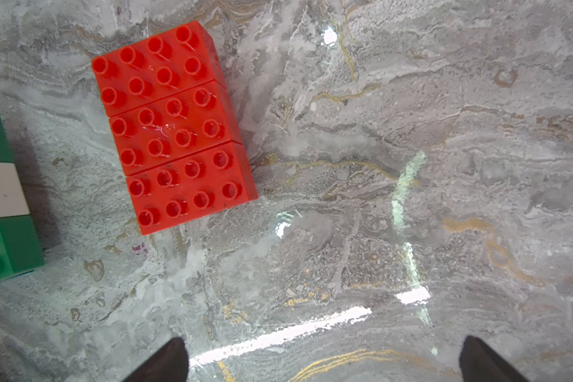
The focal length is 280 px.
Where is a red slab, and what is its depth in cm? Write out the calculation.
Pixel: (205, 183)
Edges: (181, 158), (201, 216)
Span in the image = √((201 − 181)² + (216 − 158)²) = 61 px
Physical span ≈ 3.2 cm
Distance from the camera = focal length × physical span / span in the image = 280 × 3.2 / 61 = 14.7 cm
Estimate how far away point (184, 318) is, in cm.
19.7
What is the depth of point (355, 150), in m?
0.189
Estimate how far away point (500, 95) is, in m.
0.184
